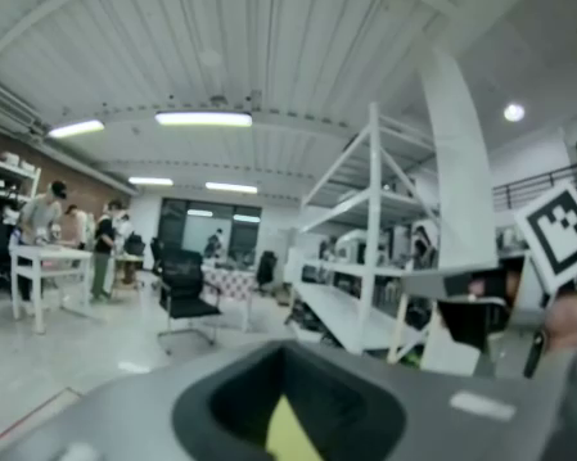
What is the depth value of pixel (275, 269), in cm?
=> Pixel (275, 269) sits about 509.2 centimetres away.
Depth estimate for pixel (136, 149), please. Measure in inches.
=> 126.0 inches or so.
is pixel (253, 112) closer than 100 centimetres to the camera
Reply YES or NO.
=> NO
